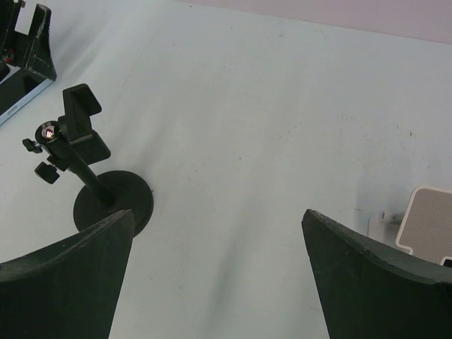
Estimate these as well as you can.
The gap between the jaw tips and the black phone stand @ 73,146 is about 0.171 m.
